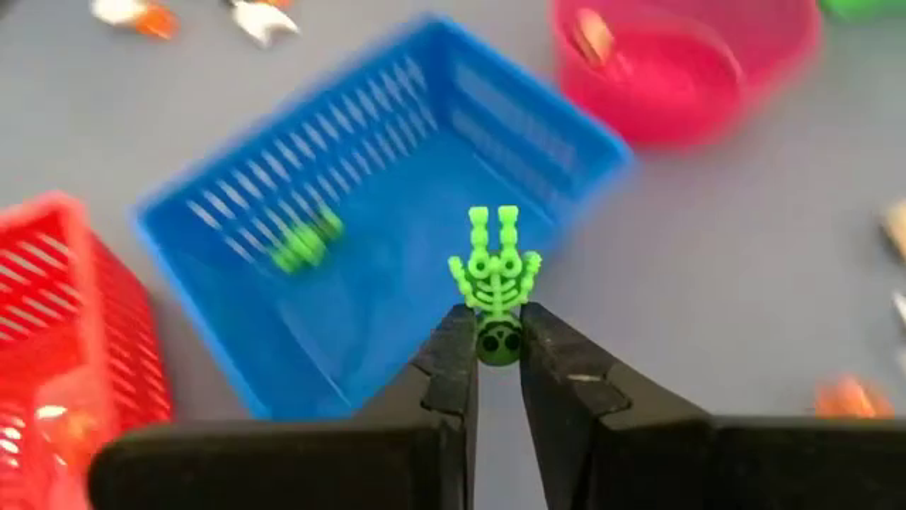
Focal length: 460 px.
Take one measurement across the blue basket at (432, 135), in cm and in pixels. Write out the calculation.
Actual size ≈ 15.2 cm
Opposite edges: (203, 338), (556, 93)
Size in pixels = √((556 - 203)² + (338 - 93)²) = 430 px
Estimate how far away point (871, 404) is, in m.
0.167
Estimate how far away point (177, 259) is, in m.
0.166
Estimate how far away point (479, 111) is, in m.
0.214
